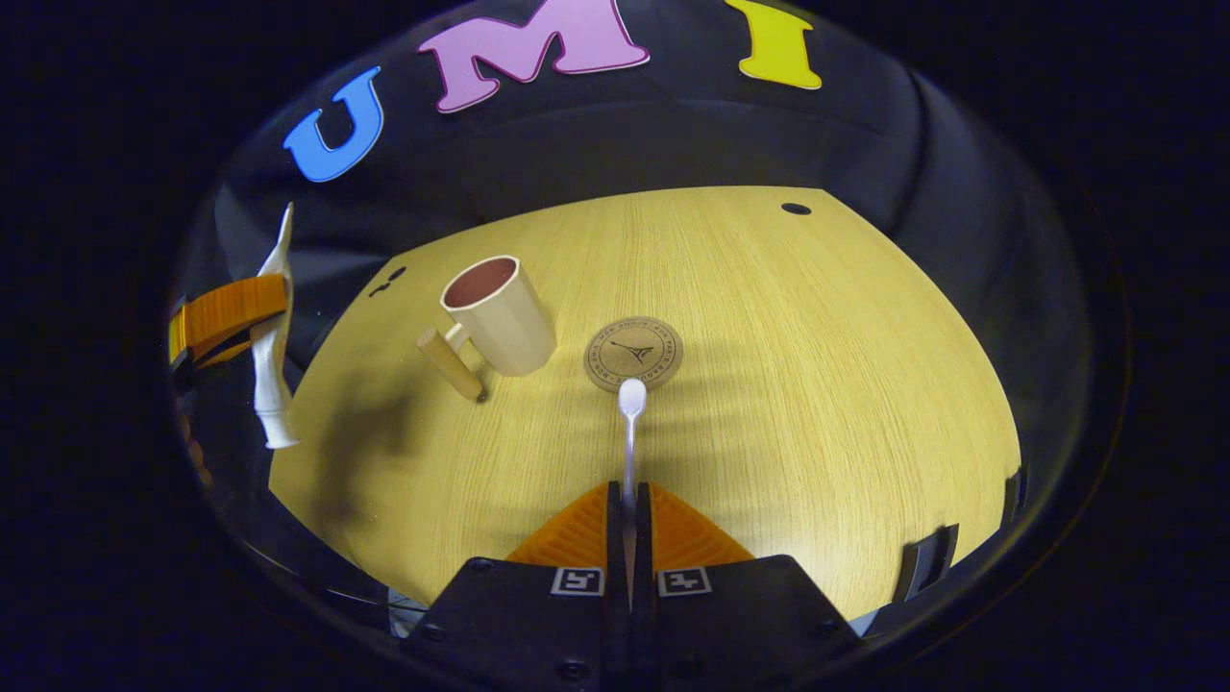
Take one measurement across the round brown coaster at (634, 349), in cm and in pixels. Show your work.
Actual span ≈ 9.1 cm
Opposite edges: (585, 357), (681, 349)
Span in pixels = √((681 − 585)² + (357 − 349)²) = 96 px
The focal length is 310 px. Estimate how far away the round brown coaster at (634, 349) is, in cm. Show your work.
Distance = focal length × actual span / span in pixels = 310 × 9.1 / 96 = 29.4 cm
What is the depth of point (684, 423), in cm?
22.5
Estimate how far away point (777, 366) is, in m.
0.238
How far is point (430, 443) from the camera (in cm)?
25.9
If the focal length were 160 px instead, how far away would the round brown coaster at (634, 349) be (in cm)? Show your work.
Distance = focal length × actual span / span in pixels = 160 × 9.1 / 96 = 15.2 cm
